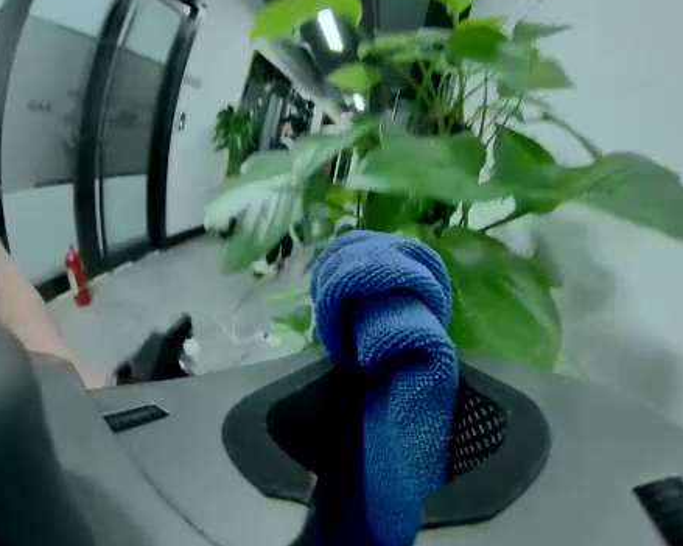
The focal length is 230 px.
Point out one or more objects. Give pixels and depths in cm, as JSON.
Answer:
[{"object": "cloth", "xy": [388, 355], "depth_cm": 7.0}, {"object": "plant", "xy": [451, 168], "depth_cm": 14.8}]

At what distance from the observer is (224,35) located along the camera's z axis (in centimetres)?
185.7

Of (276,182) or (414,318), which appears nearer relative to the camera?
(414,318)

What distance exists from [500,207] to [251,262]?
79.0 centimetres

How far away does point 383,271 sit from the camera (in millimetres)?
76

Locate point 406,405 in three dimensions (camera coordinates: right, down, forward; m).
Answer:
(0.018, 0.041, 0.068)

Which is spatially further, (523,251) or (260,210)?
(523,251)

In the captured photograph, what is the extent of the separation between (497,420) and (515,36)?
44.2cm

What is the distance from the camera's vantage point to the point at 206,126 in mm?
2411

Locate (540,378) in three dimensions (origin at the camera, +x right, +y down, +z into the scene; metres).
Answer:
(0.060, 0.037, 0.058)

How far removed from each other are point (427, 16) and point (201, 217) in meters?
3.690

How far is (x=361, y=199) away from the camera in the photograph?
0.484 meters

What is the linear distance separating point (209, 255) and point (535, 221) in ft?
10.301

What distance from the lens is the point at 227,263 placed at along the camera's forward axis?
0.227m

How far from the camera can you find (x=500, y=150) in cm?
19.8

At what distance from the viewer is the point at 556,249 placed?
15.48 inches

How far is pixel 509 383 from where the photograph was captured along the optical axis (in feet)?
0.199

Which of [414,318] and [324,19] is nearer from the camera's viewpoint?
[414,318]
